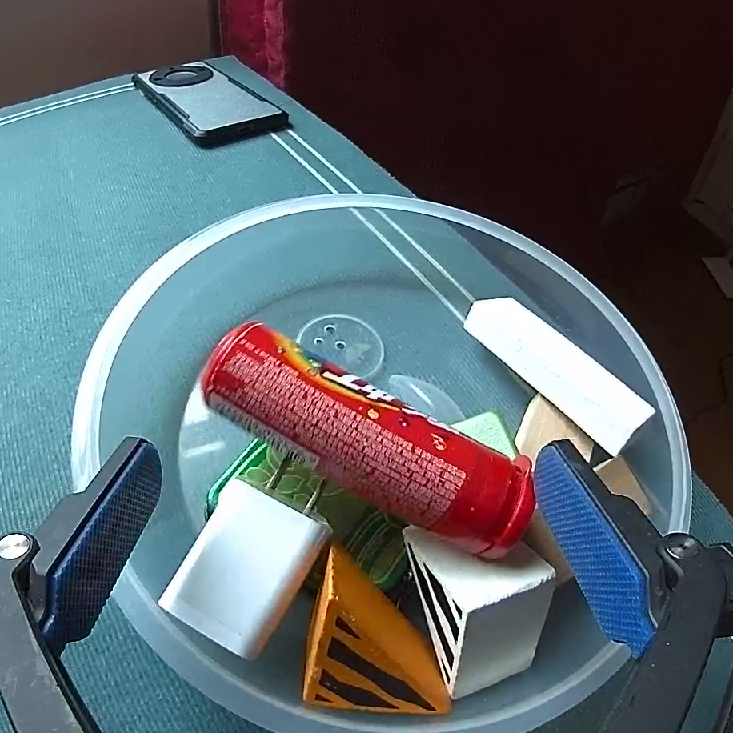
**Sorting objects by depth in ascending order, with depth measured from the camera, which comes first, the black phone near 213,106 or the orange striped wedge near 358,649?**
the orange striped wedge

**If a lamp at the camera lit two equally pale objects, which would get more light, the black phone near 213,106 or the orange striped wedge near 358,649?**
the orange striped wedge

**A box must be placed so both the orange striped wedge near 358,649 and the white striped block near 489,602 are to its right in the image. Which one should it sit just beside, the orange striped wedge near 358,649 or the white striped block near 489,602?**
the orange striped wedge

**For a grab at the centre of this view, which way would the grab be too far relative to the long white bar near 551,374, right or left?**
left

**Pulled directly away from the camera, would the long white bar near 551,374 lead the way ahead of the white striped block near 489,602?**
yes

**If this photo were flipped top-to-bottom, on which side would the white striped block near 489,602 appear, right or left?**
right

